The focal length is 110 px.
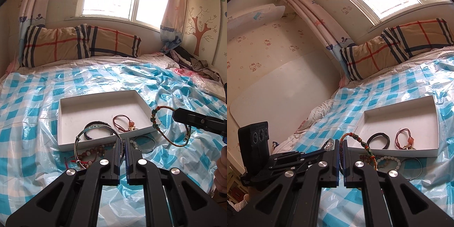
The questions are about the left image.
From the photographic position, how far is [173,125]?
1.063 ft

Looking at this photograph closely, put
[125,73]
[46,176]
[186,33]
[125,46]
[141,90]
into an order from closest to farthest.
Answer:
[46,176] < [141,90] < [125,73] < [125,46] < [186,33]

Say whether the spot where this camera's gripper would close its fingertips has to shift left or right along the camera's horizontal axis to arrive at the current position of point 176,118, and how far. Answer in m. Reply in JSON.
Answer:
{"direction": "right", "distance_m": 0.070}

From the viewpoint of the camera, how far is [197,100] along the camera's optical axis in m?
0.469

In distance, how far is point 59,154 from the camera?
22.9 cm

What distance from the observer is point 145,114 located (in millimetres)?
374

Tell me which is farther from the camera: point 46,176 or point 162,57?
point 162,57

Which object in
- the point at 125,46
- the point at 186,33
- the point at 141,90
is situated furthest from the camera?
the point at 186,33

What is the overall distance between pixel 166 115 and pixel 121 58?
68.6 cm

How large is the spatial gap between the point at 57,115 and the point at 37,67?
685 mm

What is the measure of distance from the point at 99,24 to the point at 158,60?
740 mm

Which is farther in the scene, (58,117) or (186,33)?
(186,33)

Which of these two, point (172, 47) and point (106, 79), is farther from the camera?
point (172, 47)

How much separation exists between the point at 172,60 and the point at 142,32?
495 millimetres

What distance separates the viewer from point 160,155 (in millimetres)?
244

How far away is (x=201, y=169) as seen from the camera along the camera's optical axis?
0.189m

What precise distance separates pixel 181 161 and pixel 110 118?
249mm

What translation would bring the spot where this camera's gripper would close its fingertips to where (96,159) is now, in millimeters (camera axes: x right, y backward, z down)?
(-51, -106, 73)

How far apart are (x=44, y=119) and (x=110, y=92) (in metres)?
0.254

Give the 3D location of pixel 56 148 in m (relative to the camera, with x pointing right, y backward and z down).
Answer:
(-0.148, -0.241, 0.089)

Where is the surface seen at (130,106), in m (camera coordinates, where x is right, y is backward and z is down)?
(0.062, -0.394, -0.024)

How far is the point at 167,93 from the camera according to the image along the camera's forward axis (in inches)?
19.75

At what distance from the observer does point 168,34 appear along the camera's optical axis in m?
0.947

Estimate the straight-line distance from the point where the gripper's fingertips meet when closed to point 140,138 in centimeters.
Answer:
18.6

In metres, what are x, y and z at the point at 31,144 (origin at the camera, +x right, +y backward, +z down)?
(-0.229, -0.225, 0.085)

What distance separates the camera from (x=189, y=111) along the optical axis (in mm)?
112

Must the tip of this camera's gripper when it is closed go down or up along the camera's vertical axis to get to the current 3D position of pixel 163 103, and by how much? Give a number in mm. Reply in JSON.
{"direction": "up", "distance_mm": 79}
